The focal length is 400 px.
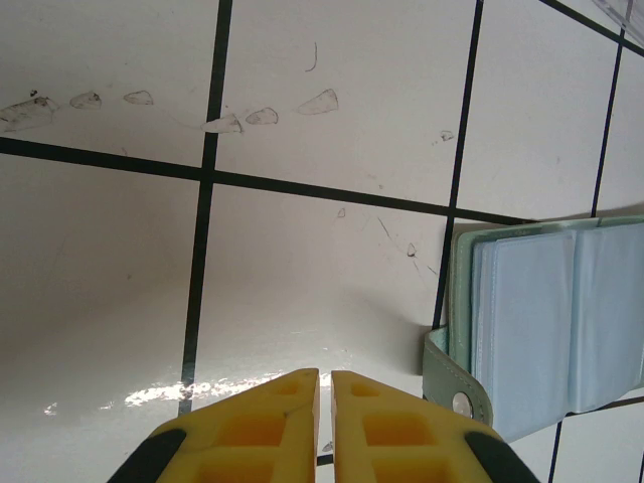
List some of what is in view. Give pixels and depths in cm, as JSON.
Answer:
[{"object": "card holder", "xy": [543, 321], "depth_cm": 18.6}]

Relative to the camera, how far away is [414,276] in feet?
0.524

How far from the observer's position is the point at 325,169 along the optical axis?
0.451 feet

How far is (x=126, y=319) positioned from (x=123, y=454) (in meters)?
0.042

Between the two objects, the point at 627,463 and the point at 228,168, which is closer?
the point at 228,168

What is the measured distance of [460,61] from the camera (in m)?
0.158

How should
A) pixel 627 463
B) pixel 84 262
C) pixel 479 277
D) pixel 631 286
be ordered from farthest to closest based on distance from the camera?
pixel 627 463 > pixel 631 286 > pixel 479 277 > pixel 84 262

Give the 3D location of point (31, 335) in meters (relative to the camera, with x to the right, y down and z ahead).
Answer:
(-0.077, 0.024, 0.105)

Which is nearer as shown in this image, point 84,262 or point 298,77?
point 84,262

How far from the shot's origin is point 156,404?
0.398ft

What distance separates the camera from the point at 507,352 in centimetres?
17.7

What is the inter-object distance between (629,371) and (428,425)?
0.235 meters

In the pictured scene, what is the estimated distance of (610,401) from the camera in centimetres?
22.8

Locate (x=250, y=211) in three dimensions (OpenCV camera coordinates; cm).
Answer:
(-2.2, -1.0, 12.8)

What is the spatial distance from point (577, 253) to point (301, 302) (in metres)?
0.145

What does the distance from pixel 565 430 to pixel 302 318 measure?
181 millimetres

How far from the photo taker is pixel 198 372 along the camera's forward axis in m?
0.126

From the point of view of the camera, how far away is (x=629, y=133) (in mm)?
215
